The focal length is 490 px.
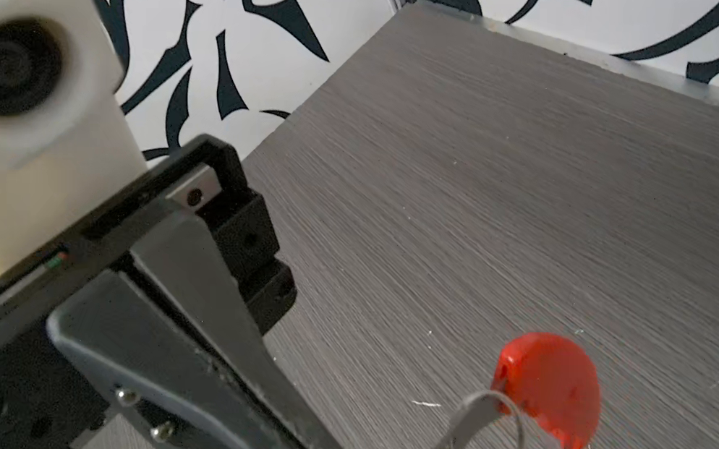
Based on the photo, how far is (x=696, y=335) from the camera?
33.6 cm

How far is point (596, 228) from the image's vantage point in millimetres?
407

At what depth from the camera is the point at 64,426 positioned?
0.428 ft

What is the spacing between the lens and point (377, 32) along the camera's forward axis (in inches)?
29.96

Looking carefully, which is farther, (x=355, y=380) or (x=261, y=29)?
(x=261, y=29)

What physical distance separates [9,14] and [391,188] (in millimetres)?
464

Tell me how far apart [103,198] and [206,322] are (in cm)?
4.8

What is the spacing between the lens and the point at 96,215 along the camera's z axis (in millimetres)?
131

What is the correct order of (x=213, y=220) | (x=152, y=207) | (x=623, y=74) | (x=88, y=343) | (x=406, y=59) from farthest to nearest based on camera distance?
(x=406, y=59) → (x=623, y=74) → (x=213, y=220) → (x=152, y=207) → (x=88, y=343)

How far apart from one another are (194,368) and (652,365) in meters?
0.331

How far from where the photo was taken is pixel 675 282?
360 mm

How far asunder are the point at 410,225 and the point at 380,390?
157 mm

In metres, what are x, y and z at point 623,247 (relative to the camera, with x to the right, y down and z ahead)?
(0.203, 0.017, 0.389)

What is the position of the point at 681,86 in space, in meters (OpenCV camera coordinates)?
(0.293, -0.117, 0.467)

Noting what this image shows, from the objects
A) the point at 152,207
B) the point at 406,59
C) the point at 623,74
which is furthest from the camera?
the point at 406,59

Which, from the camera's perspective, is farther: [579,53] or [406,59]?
[406,59]

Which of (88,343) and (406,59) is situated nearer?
(88,343)

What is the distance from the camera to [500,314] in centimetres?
39.9

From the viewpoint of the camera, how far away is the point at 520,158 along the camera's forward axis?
47.6 centimetres

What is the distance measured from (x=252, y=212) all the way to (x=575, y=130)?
39.4 centimetres

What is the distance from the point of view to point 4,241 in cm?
11.4

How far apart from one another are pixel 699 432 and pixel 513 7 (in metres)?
0.455

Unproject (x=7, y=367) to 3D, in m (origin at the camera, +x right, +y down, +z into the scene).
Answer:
(-0.084, 0.032, 0.110)
